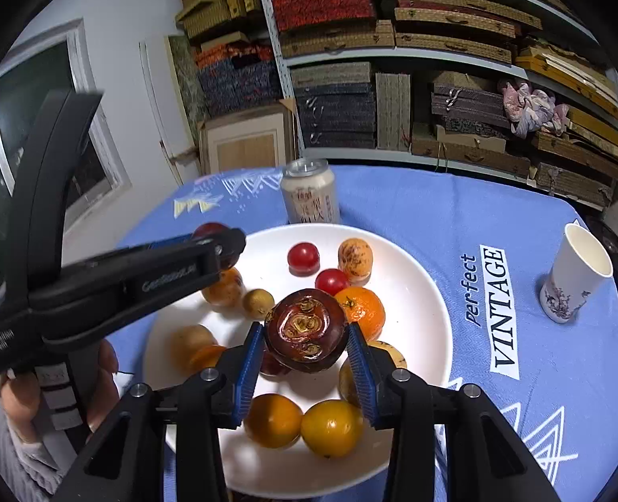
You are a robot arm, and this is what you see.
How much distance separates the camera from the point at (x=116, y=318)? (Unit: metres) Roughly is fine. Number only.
0.06
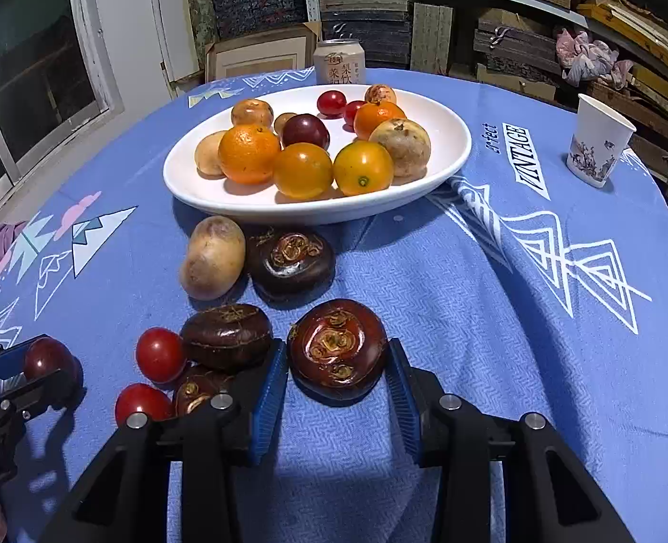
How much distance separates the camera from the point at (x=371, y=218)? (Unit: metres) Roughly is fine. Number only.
0.19
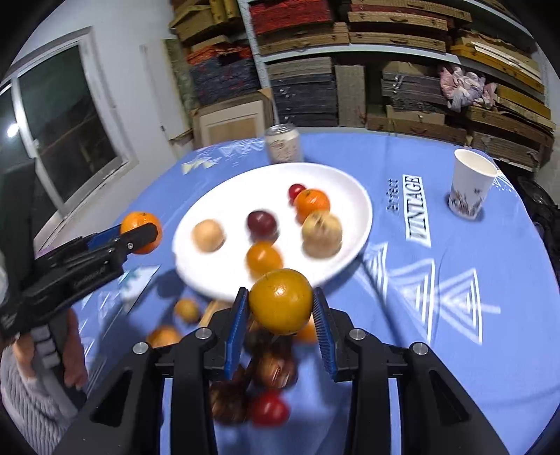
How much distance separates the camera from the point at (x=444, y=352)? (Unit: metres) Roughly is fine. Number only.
0.13
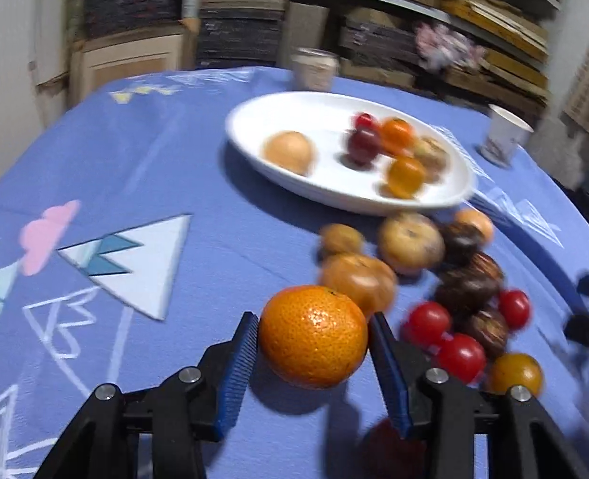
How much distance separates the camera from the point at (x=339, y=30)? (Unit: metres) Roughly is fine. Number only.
1.12
